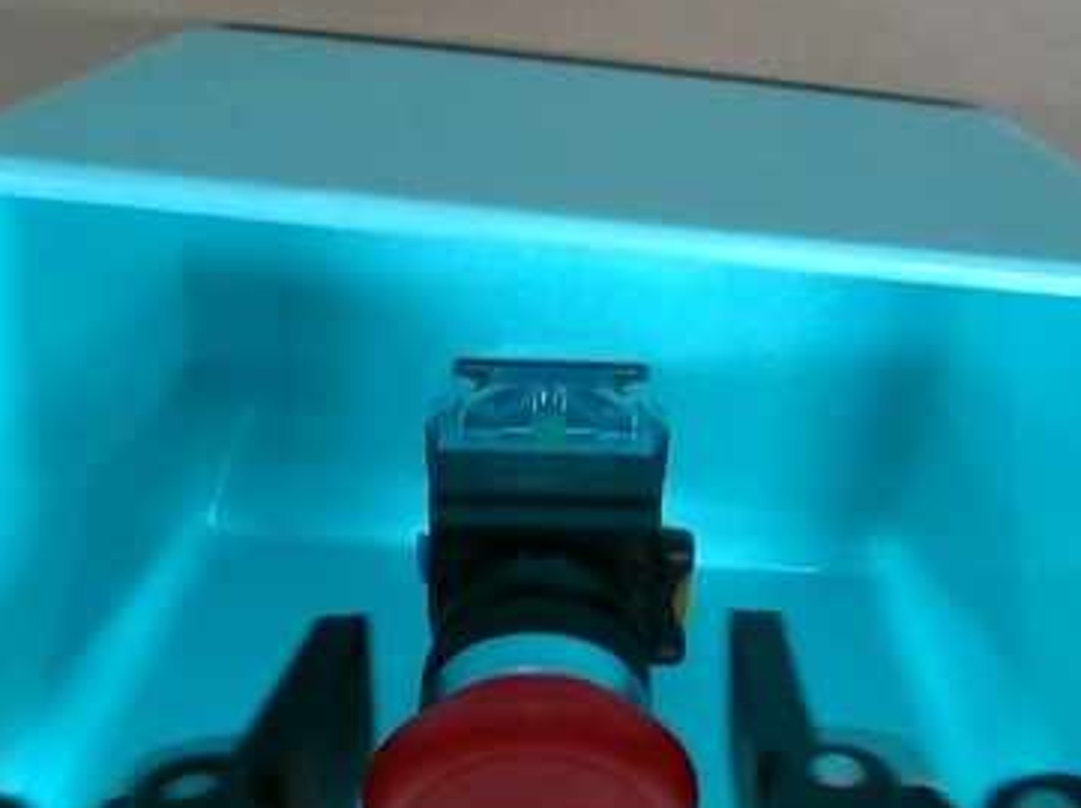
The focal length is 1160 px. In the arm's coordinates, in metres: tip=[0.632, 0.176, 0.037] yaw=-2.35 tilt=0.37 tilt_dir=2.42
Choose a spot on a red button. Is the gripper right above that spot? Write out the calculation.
Red button: pixel (531, 800)
Spot straight below the gripper: (550, 675)
Error right in the image ≈ 0.000 m
Error up in the image ≈ 0.018 m (as if seen from straight overhead; perspective puts the point's pixel below the landing spot)
Image right, in the arm's axes = (cos(yaw), sin(yaw)) = (cos(-2.35), sin(-2.35)) = (-0.703, -0.711)
Image up, in the arm's axes = (-sin(yaw), cos(yaw)) = (0.711, -0.703)
Move = error right × image right + error up × image up = 0.000 × (-0.703, -0.711) + 0.018 × (0.711, -0.703) = (0.013, -0.013) m
Goal = tip + move = (0.632, 0.176) + (0.013, -0.013) = (0.645, 0.163) m
Length of the move = √(0.013² + (-0.013)²) = 0.018 m
Lined up (within 0.02 m)? 0.018 < 0.02, so yes
